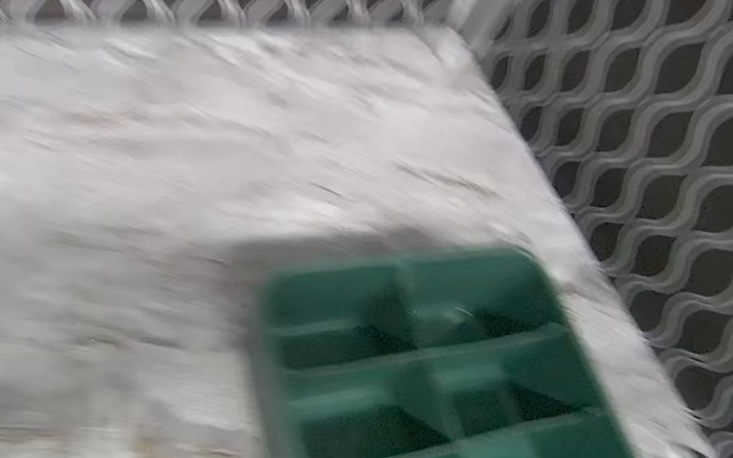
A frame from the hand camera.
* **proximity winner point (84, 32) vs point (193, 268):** point (193, 268)
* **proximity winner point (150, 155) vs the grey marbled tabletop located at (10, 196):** the grey marbled tabletop located at (10, 196)
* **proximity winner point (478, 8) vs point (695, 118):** point (695, 118)
